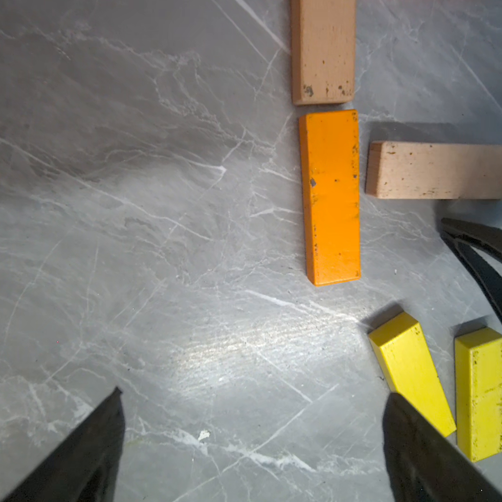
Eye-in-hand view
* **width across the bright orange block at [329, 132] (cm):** 3.0
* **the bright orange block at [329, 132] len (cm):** 8.5
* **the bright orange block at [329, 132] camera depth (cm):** 16.3
